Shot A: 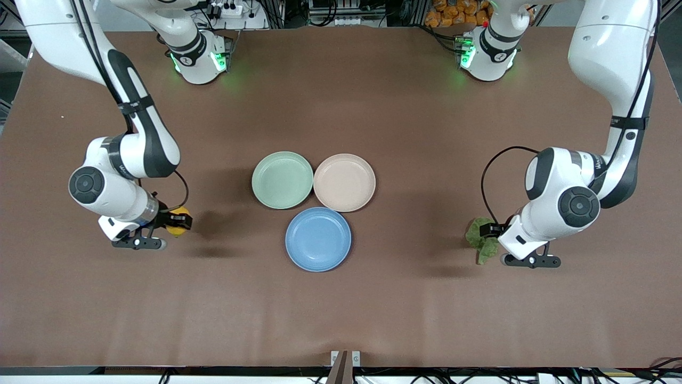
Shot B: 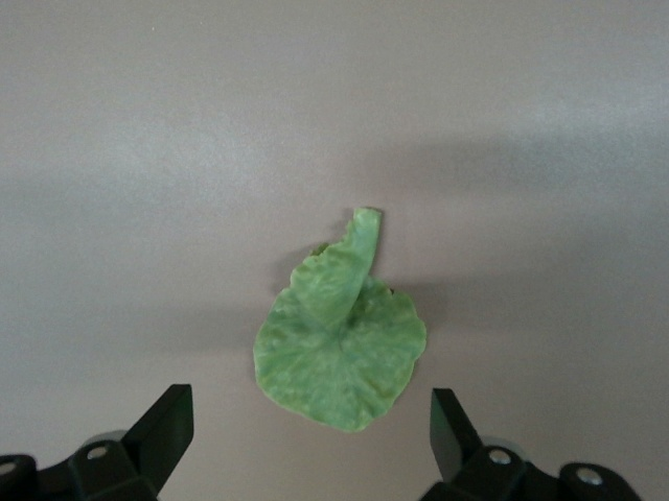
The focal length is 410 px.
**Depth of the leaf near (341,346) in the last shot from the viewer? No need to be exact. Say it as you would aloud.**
Ten inches.

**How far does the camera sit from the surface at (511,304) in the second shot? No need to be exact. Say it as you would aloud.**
Ten inches.

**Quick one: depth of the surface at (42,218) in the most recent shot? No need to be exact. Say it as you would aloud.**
Ten inches.

